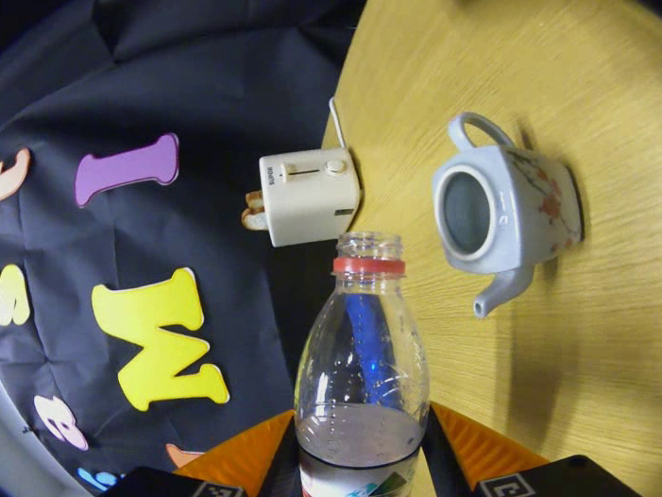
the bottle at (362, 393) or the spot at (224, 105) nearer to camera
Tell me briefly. Should be the bottle at (362, 393).
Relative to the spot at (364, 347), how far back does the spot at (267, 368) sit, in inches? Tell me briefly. Looks like 17.0 inches.
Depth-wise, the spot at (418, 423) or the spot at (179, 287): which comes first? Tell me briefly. The nearer one is the spot at (418, 423).
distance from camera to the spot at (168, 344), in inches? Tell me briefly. Approximately 20.3 inches.
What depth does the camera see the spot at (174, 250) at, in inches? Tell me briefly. It's about 21.5 inches away.
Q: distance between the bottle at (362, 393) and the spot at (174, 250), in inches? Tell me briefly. 22.2 inches
